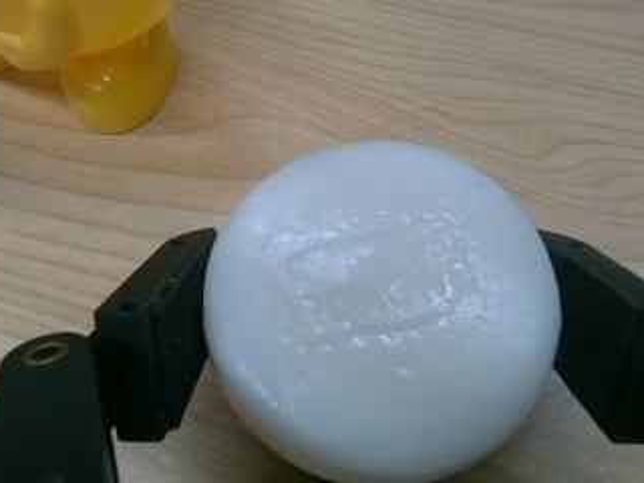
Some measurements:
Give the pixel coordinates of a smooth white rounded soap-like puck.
(381, 310)
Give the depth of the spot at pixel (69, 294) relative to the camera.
11.5 centimetres
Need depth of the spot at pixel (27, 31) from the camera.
9.9 centimetres
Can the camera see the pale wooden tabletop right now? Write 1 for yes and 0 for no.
1
